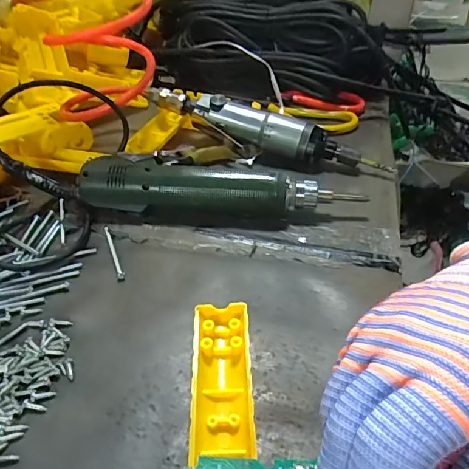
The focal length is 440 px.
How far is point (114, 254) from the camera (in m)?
0.36
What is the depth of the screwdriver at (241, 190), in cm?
39.8
